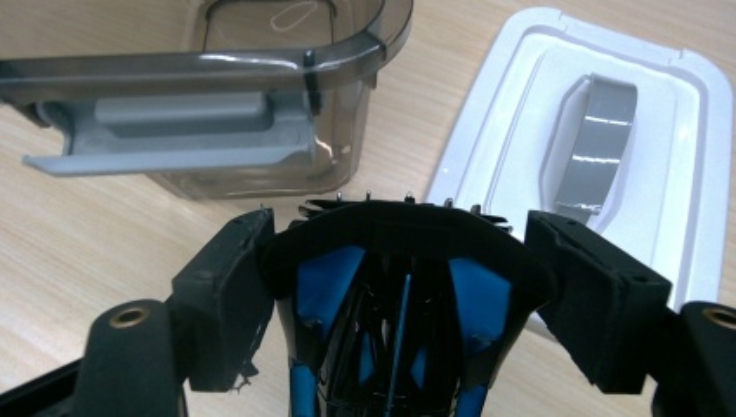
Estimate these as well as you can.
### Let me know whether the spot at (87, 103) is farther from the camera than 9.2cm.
Yes.

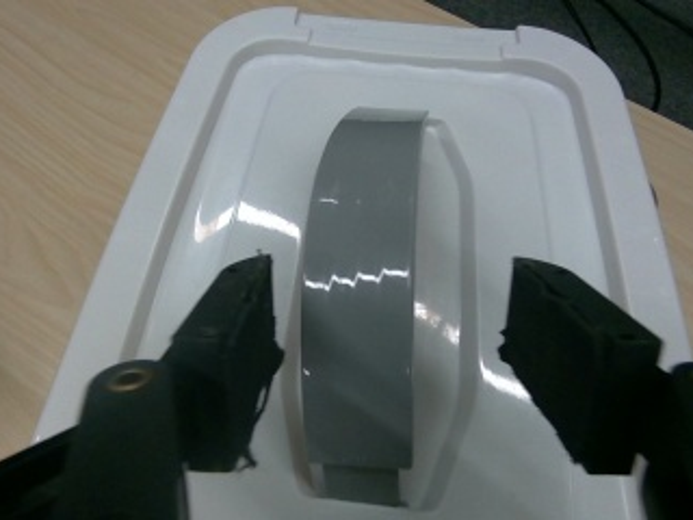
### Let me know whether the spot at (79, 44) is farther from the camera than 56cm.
No.

